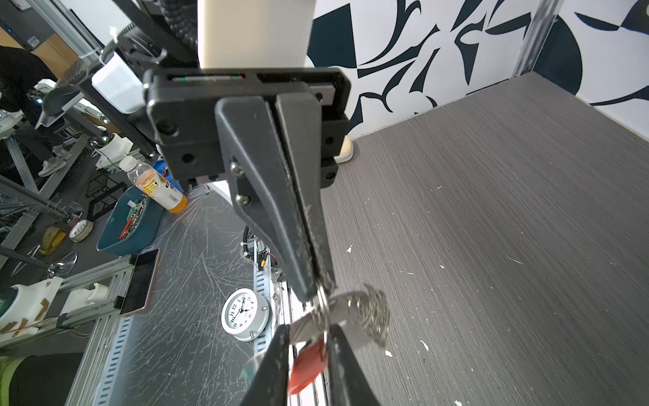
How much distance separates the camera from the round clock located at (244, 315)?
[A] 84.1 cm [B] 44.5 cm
B
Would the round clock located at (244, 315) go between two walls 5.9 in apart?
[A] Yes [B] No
A
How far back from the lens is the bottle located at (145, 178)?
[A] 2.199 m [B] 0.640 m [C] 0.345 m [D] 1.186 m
B
